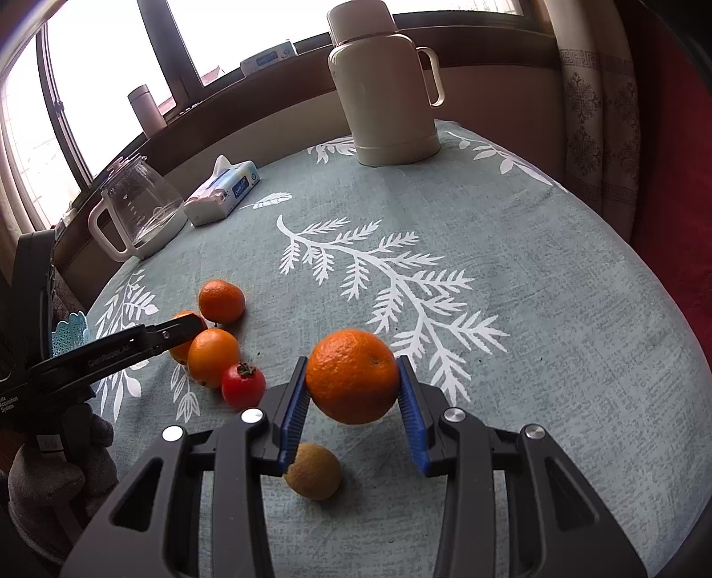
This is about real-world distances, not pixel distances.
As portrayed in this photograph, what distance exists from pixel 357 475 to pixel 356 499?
0.013m

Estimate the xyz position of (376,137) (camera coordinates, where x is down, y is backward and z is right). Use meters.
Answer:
(-0.202, -0.311, 0.029)

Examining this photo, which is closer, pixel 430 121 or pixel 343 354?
pixel 343 354

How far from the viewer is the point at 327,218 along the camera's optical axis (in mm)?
269

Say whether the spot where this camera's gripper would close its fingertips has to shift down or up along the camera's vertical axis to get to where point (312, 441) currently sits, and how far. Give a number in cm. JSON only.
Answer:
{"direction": "down", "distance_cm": 4.0}

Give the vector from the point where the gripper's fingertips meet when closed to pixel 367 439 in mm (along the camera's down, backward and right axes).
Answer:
(35, 9, 6)

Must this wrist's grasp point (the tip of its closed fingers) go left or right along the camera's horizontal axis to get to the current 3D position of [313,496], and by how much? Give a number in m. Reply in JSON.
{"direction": "left", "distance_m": 0.019}

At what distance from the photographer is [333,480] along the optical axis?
9.8cm

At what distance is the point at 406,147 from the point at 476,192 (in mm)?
133

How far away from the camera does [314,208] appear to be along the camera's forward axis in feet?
0.945

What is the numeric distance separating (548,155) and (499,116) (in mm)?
217

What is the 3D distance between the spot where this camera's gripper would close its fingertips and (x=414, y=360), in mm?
34

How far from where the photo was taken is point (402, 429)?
11.9 centimetres

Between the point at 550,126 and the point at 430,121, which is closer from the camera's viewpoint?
the point at 430,121

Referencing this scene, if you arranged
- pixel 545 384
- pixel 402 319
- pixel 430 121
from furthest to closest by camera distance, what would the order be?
pixel 430 121, pixel 402 319, pixel 545 384

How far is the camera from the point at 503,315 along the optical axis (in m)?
0.140

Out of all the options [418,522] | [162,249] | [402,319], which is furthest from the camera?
[162,249]

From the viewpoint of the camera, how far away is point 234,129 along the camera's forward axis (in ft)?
1.666

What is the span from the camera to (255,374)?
145mm

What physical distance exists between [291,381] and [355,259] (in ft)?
0.445

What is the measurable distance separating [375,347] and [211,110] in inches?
26.15

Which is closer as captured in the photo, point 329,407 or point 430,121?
point 329,407

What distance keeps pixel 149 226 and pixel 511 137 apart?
2.919 ft

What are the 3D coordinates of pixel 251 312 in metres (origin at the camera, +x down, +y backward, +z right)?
(0.015, -0.211, -0.082)

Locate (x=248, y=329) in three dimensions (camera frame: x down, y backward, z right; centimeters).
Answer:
(2.8, -19.7, -8.0)

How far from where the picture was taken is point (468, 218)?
0.208m

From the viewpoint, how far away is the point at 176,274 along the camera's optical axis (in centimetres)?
30.7
